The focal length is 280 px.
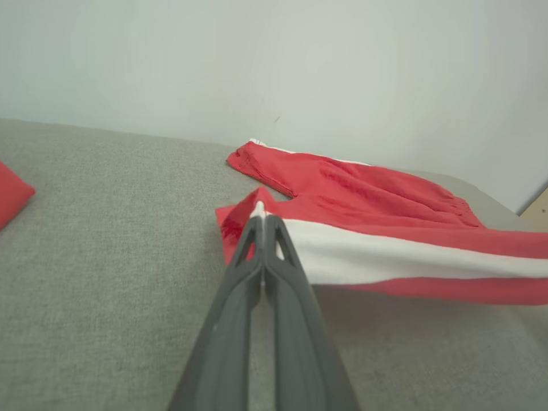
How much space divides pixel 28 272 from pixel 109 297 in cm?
5.1

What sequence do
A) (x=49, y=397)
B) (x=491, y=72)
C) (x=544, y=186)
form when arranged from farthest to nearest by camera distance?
(x=544, y=186)
(x=491, y=72)
(x=49, y=397)

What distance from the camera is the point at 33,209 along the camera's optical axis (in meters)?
0.188

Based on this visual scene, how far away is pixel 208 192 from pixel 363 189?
20.0 centimetres

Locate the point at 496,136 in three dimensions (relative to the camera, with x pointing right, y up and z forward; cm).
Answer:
(66.1, 20.6, 83.7)

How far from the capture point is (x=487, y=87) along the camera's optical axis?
0.717 meters

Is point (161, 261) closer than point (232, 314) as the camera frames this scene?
No

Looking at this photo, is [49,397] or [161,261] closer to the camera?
[49,397]

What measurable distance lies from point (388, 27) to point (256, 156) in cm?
41.1

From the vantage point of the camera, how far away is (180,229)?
0.712 feet

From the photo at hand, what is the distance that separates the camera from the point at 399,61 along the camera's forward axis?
593 mm

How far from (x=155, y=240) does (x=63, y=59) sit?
1.256 ft

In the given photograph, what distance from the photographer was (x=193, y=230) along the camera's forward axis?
0.220 meters

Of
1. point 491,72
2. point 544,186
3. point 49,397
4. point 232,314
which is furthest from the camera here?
point 544,186

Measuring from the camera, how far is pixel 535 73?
2.447 feet

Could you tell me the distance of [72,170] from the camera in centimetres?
23.7

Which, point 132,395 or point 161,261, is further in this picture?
point 161,261

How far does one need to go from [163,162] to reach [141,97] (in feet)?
0.773

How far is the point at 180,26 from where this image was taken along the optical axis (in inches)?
16.73

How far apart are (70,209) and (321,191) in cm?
25.6

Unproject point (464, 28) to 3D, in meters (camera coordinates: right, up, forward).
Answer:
(0.404, 0.376, 0.599)

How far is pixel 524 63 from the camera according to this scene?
0.711 m

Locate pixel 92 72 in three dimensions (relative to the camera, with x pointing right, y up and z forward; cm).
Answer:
(-28.1, 20.7, 41.5)
